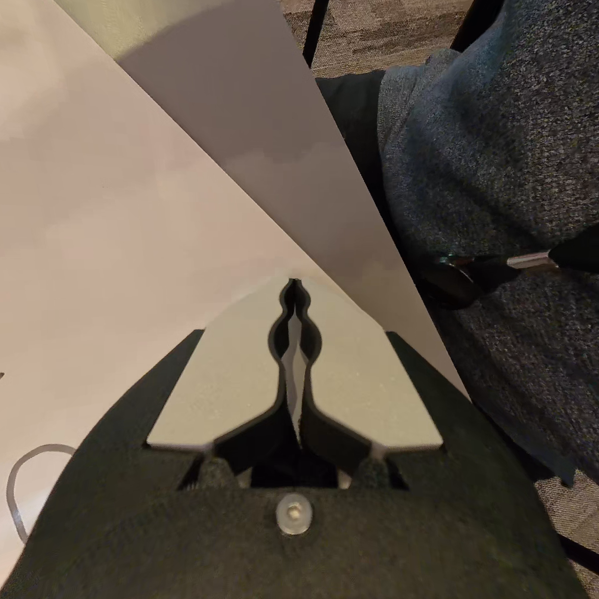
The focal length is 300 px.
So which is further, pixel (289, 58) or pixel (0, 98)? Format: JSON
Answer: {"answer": "pixel (289, 58)"}
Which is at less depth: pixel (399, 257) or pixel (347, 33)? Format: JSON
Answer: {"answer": "pixel (399, 257)"}
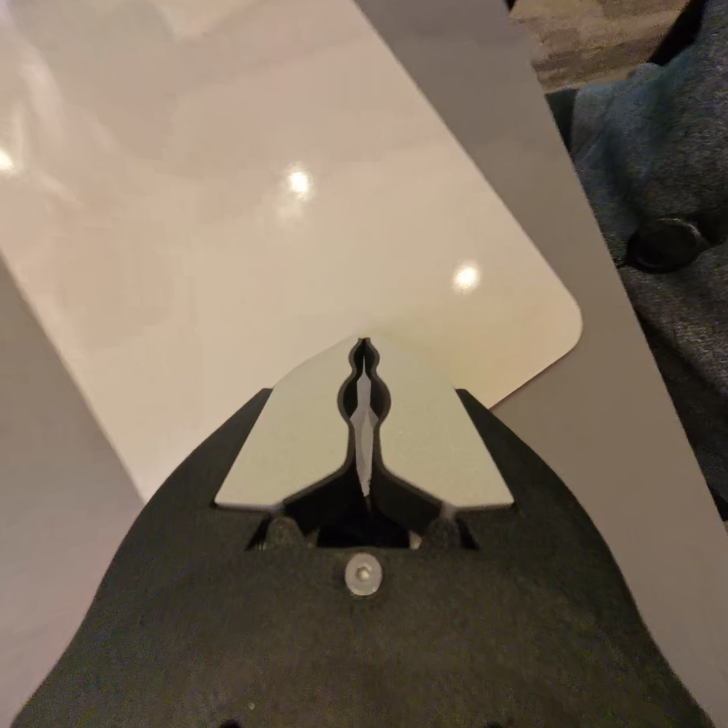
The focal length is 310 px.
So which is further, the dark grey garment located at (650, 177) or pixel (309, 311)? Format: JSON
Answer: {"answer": "dark grey garment located at (650, 177)"}
